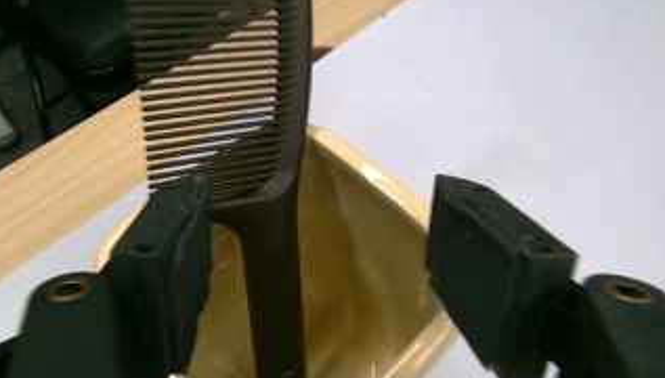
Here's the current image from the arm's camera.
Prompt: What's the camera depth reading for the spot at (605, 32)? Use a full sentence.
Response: The image puts the spot at (605, 32) at a depth of 0.364 m.

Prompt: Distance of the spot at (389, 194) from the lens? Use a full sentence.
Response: The z-distance from the camera to the spot at (389, 194) is 0.132 m.

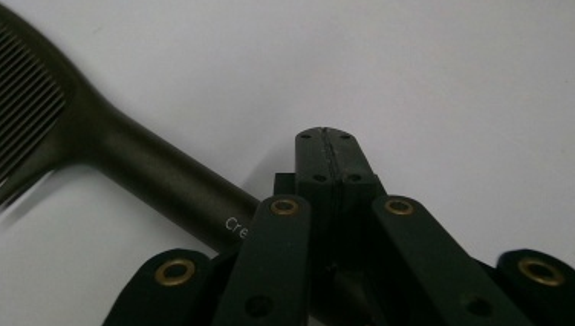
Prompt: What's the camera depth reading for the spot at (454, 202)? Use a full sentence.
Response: The image puts the spot at (454, 202) at a depth of 0.119 m.

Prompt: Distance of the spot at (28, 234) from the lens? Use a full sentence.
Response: The z-distance from the camera to the spot at (28, 234) is 0.100 m.

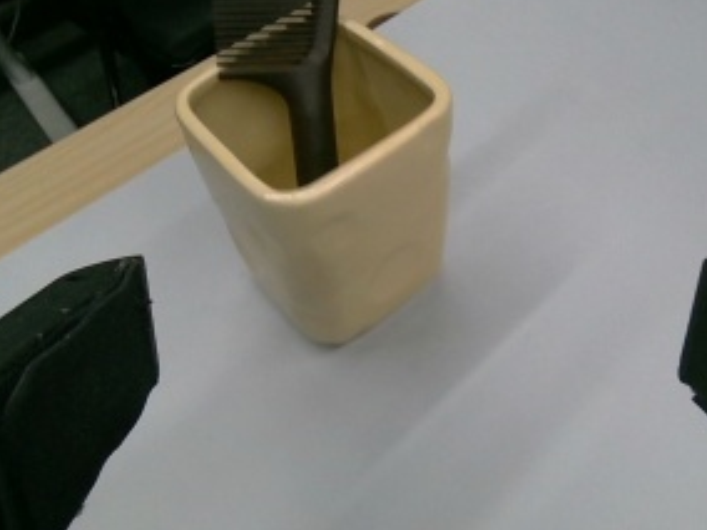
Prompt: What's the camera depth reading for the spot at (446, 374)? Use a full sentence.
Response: The image puts the spot at (446, 374) at a depth of 0.247 m.

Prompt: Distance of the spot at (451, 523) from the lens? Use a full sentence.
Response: The z-distance from the camera to the spot at (451, 523) is 0.212 m.

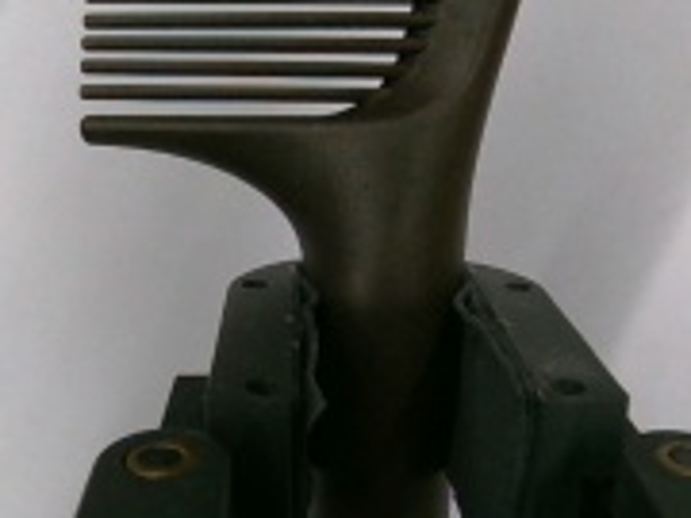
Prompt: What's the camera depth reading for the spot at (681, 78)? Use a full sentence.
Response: The image puts the spot at (681, 78) at a depth of 0.171 m.

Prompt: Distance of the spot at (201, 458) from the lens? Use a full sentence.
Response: The z-distance from the camera to the spot at (201, 458) is 0.071 m.

